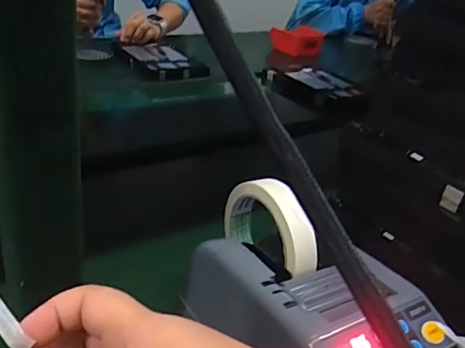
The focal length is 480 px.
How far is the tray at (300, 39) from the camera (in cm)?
145.2
